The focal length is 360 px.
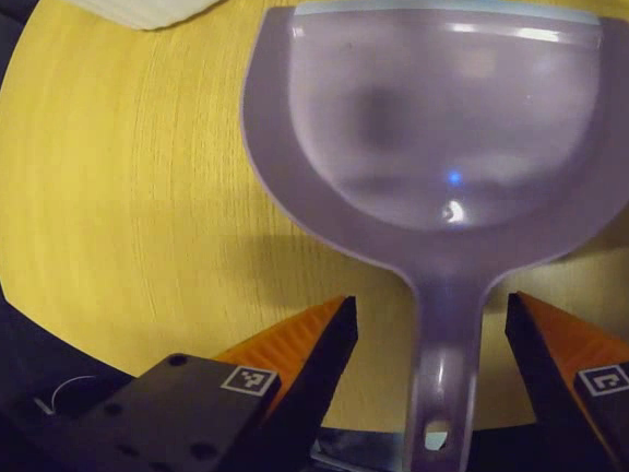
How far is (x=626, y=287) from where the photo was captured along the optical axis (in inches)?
5.61

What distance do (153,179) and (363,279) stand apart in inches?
6.26

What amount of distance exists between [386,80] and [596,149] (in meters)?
0.121

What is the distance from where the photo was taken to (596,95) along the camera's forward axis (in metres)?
0.122

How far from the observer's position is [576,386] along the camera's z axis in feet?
0.218

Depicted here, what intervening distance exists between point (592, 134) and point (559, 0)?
0.109 m

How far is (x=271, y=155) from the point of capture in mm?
171

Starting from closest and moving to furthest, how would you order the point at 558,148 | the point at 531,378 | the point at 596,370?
the point at 596,370 < the point at 531,378 < the point at 558,148

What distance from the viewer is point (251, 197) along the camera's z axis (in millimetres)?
203

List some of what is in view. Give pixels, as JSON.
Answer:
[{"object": "tabletop", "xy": [111, 174]}]

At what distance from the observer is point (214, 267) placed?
0.217 metres

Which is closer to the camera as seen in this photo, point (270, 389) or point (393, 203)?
point (270, 389)

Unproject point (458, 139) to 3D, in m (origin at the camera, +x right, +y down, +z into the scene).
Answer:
(0.072, -0.056, 0.160)

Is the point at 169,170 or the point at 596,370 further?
the point at 169,170

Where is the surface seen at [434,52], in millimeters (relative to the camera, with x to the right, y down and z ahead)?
(58, -109, 152)

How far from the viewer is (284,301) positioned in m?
0.206

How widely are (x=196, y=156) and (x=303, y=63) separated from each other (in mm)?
94

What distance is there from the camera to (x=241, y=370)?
9.9cm
